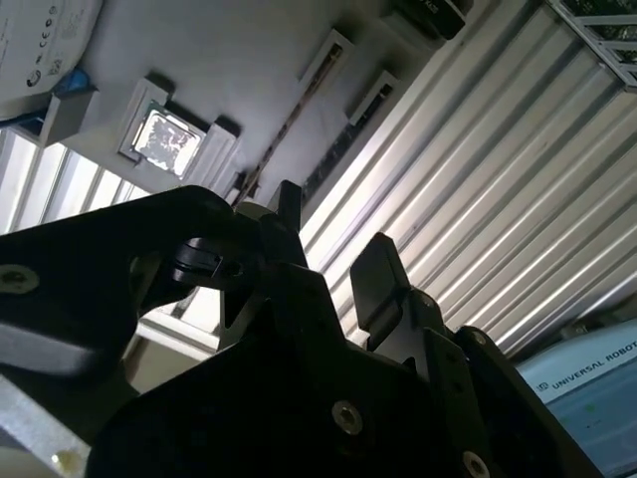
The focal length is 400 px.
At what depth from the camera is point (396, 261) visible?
5.38 inches

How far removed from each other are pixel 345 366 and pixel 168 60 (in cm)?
22.7

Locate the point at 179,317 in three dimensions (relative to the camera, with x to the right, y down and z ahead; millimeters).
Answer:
(-120, 69, 342)

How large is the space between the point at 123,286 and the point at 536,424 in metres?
0.09

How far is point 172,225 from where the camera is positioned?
94 mm

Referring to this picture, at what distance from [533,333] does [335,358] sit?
0.34 meters

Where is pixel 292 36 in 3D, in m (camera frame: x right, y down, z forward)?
(-0.015, -0.118, 0.228)

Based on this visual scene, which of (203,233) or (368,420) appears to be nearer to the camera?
(368,420)

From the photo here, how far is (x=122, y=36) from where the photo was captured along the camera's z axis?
0.23 metres

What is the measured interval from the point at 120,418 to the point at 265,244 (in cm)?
5.8

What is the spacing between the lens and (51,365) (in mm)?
61

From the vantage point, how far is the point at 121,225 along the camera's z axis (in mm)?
87

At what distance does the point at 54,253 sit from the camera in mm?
73

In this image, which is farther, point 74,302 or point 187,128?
point 187,128

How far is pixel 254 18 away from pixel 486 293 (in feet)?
0.89

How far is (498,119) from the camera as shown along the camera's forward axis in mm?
260

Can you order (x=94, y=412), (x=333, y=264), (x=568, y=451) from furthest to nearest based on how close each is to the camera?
(x=333, y=264)
(x=568, y=451)
(x=94, y=412)

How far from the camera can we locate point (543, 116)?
0.849ft

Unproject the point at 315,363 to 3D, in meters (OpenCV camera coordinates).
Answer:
(0.000, 0.022, 0.070)

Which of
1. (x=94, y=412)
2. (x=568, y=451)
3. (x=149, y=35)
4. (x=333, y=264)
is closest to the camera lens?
(x=94, y=412)

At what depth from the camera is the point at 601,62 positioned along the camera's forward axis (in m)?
0.24

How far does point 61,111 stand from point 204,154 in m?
0.08
